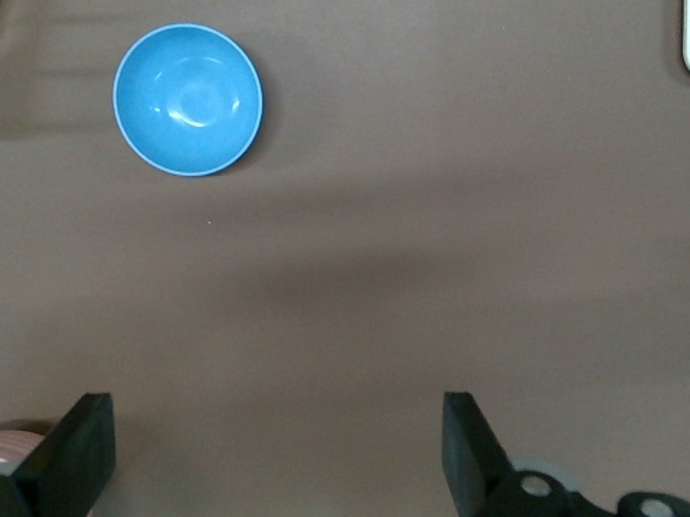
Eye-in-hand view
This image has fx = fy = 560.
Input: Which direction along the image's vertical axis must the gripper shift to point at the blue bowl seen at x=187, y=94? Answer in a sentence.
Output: In this camera frame, the fingers aim at the blue bowl seen at x=187, y=94 once they move up.
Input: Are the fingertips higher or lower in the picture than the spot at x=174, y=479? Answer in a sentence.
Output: The fingertips are higher in the picture.
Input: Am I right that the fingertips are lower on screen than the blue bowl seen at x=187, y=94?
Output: Yes.
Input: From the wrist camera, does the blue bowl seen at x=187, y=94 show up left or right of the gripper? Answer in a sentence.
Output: The blue bowl seen at x=187, y=94 is positioned to the gripper's left.
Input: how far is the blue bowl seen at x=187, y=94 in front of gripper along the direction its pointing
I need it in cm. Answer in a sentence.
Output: The fingertips would come level with the blue bowl seen at x=187, y=94 after a forward move of 38.1 centimeters.
